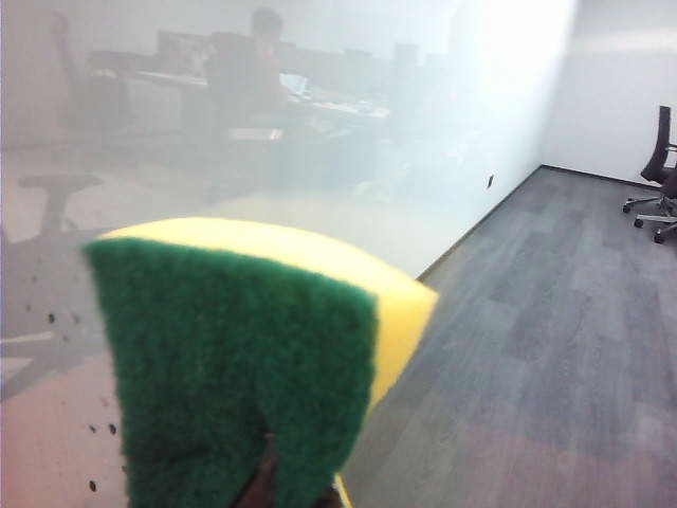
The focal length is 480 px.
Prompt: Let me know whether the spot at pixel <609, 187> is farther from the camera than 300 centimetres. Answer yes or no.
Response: yes

